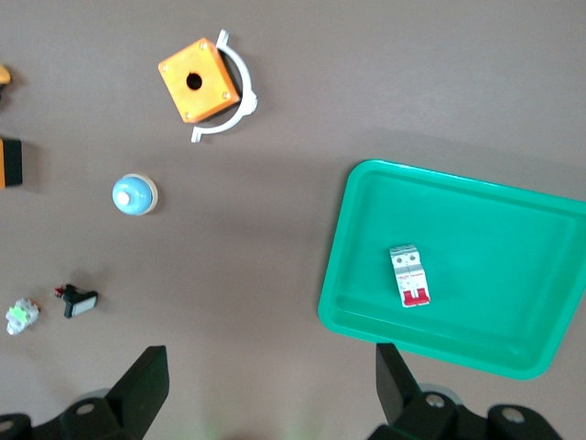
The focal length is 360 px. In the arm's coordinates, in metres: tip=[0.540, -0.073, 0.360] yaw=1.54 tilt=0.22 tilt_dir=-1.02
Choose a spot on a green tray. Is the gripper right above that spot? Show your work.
Green tray: pixel (501, 247)
Where the gripper would land: (330, 204)
Gap right in the picture ≈ 0.235 m
Gap up in the picture ≈ -0.056 m
Picture right, in the arm's axes = (cos(yaw), sin(yaw)) = (cos(1.54), sin(1.54)) = (0.031, 1.000)
Picture up, in the arm's axes = (-sin(yaw), cos(yaw)) = (-1.000, 0.031)
Move = gap right × picture right + gap up × picture up = 0.235 × (0.031, 1.000) + (-0.056) × (-1.000, 0.031) = (0.063, 0.233) m
New position = tip + move = (0.540, -0.073) + (0.063, 0.233) = (0.603, 0.160) m
Length of the move = √(0.063² + 0.233²) = 0.241 m
Lined up (within 0.02 m)? 0.241 ≥ 0.02, so no
